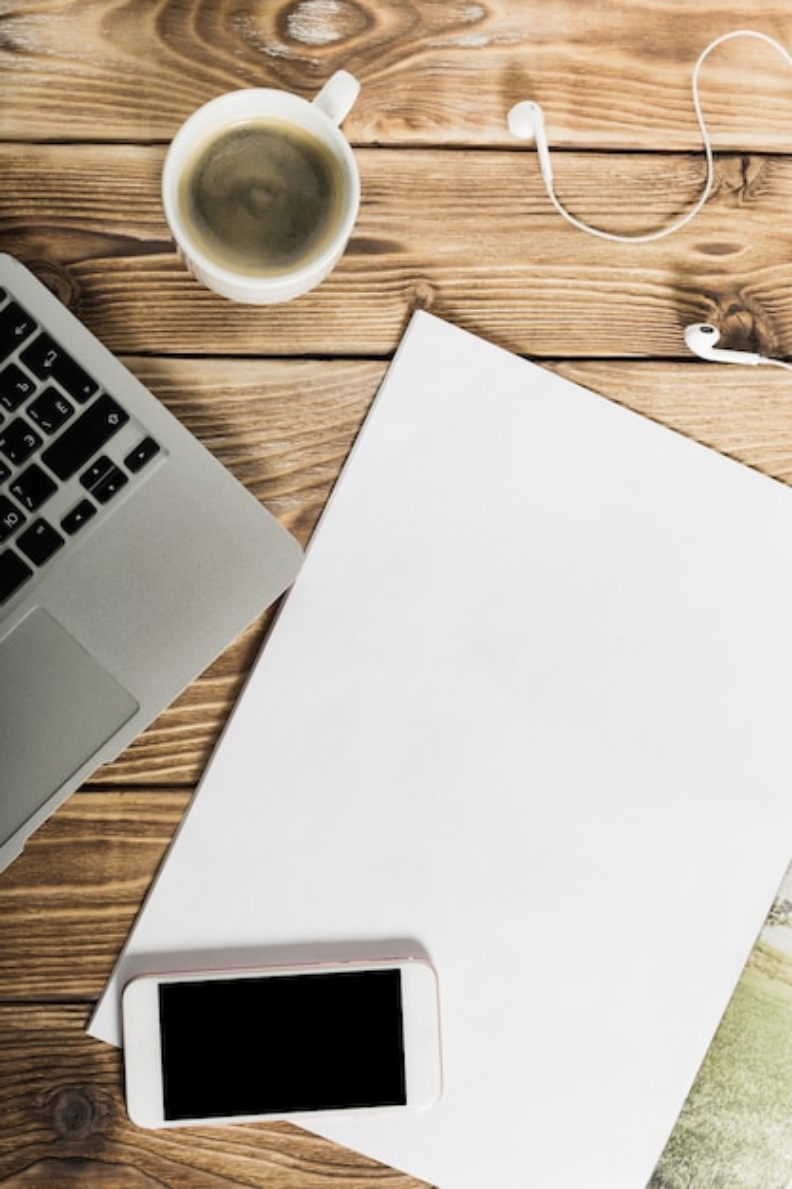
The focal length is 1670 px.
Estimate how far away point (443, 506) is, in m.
0.741
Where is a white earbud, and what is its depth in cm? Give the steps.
Position in the image: (532, 132)
Opposite edges: (519, 103), (551, 185)
Apparent size = √((551 − 519)² + (185 − 103)²) = 88 px
Physical size ≈ 3.8 cm
Distance from the camera = focal length × physical size ÷ apparent size = 1670 × 3.8 ÷ 88 = 72.1 cm
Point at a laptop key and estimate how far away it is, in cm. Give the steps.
Position in the image: (84, 437)
Opposite edges: (50, 468), (118, 405)
Apparent size = √((118 − 50)² + (468 − 405)²) = 93 px
Physical size ≈ 3.8 cm
Distance from the camera = focal length × physical size ÷ apparent size = 1670 × 3.8 ÷ 93 = 68.2 cm
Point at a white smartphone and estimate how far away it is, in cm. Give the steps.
Position in the image: (282, 1043)
Opposite edges: (126, 1055), (437, 1032)
Apparent size = √((437 − 126)² + (1055 − 1032)²) = 312 px
Physical size ≈ 13.4 cm
Distance from the camera = focal length × physical size ÷ apparent size = 1670 × 13.4 ÷ 312 = 71.7 cm
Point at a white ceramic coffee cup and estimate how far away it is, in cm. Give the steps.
Position in the image: (301, 118)
Opposite edges: (226, 297), (339, 71)
Apparent size = √((339 − 226)² + (297 − 71)²) = 253 px
Physical size ≈ 10.5 cm
Distance from the camera = focal length × physical size ÷ apparent size = 1670 × 10.5 ÷ 253 = 69.3 cm
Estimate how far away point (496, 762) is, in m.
0.738
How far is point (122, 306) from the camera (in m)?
0.736
